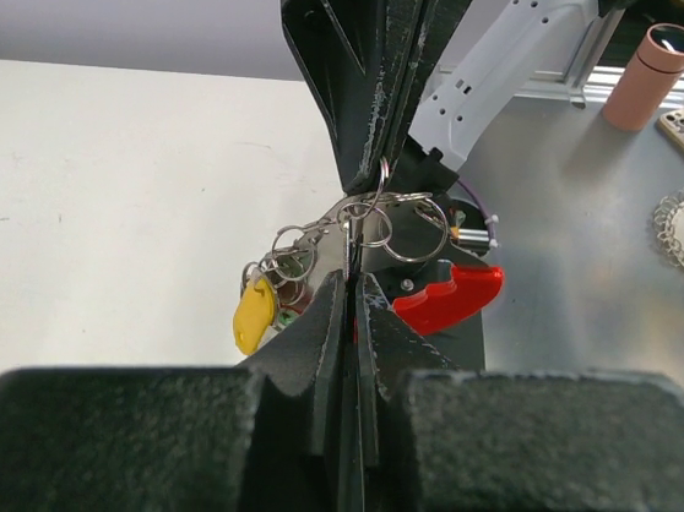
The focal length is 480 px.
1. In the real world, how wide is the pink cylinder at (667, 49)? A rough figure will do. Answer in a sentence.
The width across the pink cylinder at (667, 49) works out to 6 centimeters.
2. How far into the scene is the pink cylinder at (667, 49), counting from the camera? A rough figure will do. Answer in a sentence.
The distance between the camera and the pink cylinder at (667, 49) comes out to 58 centimeters.
